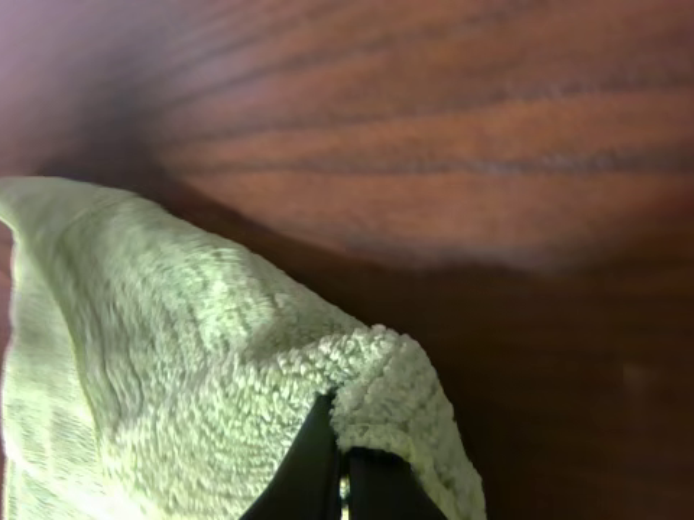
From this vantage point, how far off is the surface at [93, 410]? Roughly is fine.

~18 centimeters

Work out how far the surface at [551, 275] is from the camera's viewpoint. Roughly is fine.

~9 centimeters

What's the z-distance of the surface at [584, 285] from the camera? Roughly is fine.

~9 centimeters

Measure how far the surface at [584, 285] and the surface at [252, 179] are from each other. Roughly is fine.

~10 centimeters

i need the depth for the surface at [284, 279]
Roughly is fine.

~13 centimeters

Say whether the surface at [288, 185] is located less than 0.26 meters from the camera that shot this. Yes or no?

yes

